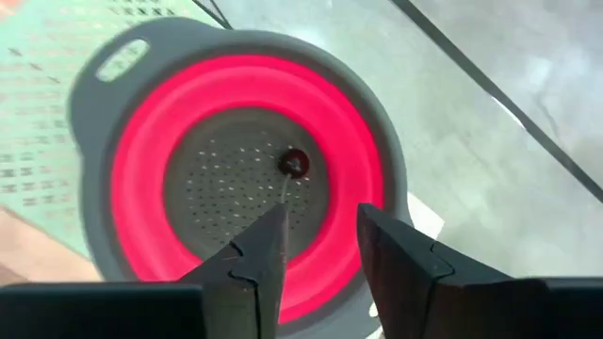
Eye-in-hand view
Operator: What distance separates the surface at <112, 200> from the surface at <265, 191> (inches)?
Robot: ~4.7 inches.
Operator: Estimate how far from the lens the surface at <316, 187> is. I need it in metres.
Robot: ~0.273 metres.
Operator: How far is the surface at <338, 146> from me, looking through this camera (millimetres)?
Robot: ~250 millimetres.
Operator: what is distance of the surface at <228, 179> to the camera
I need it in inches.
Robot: ~10.2 inches.
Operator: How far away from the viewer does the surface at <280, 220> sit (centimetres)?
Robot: ~9.1 centimetres.
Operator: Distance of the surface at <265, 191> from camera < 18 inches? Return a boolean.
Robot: True
